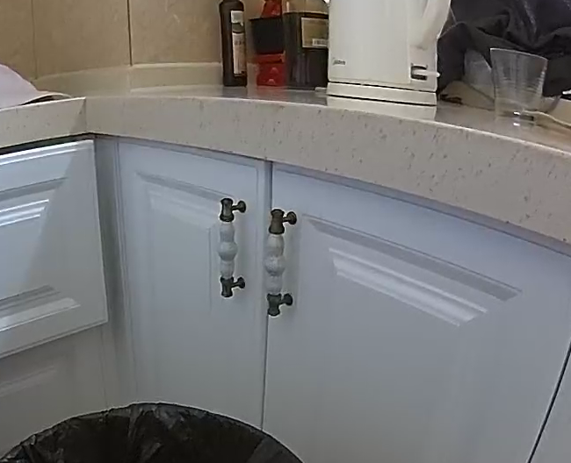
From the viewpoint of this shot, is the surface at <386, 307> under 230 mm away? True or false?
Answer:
False
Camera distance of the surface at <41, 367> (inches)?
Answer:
33.2 in.
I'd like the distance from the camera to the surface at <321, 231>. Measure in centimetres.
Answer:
I'd say 54.0 cm.
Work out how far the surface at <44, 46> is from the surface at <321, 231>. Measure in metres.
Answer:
Best guess: 0.985 m.
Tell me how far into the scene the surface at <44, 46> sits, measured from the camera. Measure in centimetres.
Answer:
About 117.3 cm.
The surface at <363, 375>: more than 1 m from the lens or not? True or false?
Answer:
False
